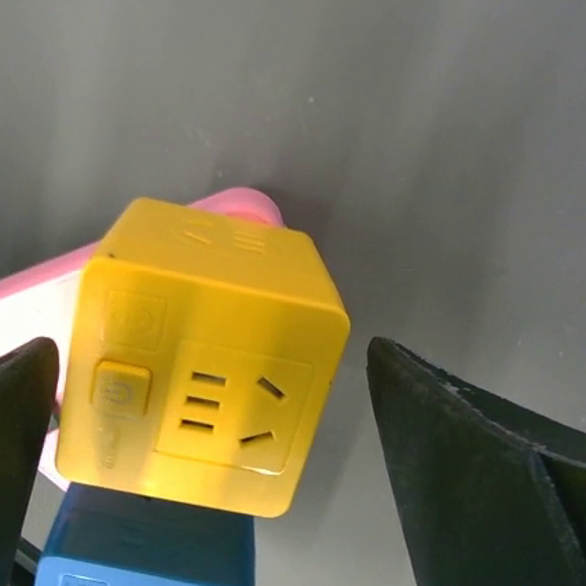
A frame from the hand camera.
Query: Would the blue plug at pixel <120, 546> mostly fit inside a crop of the image's right half?
Result: No.
Query: Treated as a south-up map, would the yellow cube at pixel <212, 326> lie to the south of the blue plug at pixel <120, 546>?
Result: Yes.
Query: In a photo editor, should I drag the yellow cube at pixel <212, 326> left or right to bring it horizontally closer to the blue plug at pixel <120, 546>?
Result: Left.
